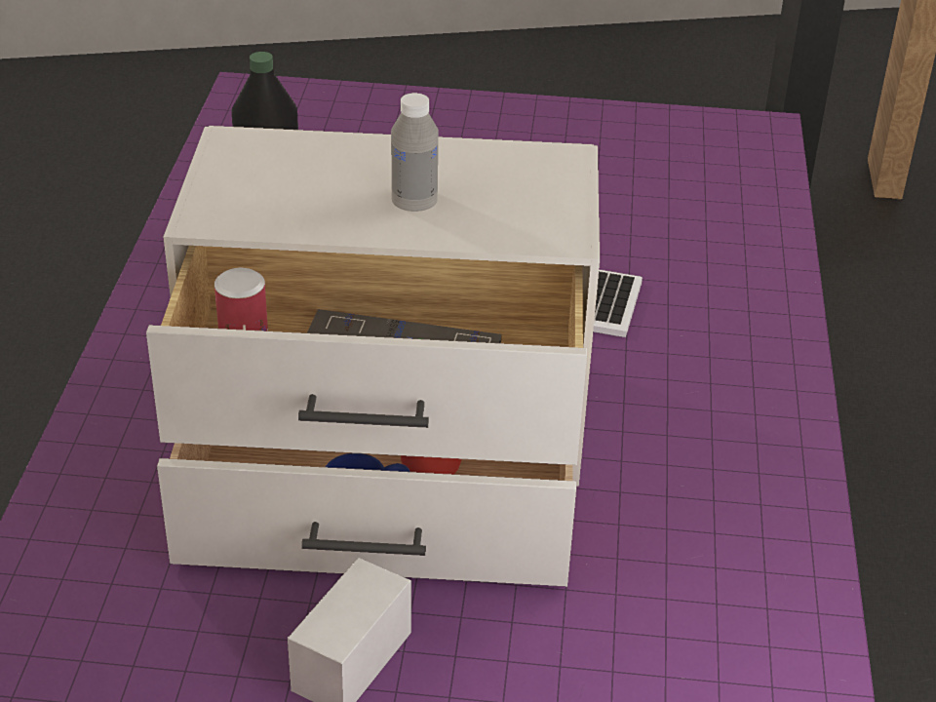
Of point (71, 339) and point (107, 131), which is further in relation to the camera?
point (107, 131)

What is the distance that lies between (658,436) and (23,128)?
7.484ft

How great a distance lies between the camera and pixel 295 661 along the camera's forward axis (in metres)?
1.572

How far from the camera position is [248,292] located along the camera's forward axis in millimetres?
1638

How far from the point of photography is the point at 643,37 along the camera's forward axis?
4159 millimetres

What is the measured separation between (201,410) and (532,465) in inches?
17.35

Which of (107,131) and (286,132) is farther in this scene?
(107,131)

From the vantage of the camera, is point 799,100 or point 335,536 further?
point 799,100

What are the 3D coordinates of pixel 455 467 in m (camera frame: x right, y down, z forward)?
(-0.014, 0.136, 1.817)

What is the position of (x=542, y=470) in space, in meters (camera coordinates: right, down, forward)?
(0.089, 0.143, 1.864)

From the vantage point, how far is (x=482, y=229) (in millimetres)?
1700

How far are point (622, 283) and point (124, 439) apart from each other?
2.341 ft

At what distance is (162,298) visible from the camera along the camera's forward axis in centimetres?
213.9

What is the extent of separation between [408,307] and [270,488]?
294mm

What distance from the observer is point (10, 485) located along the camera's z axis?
273.7 cm

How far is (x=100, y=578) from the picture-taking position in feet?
5.659

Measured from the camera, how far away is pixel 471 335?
1791 millimetres
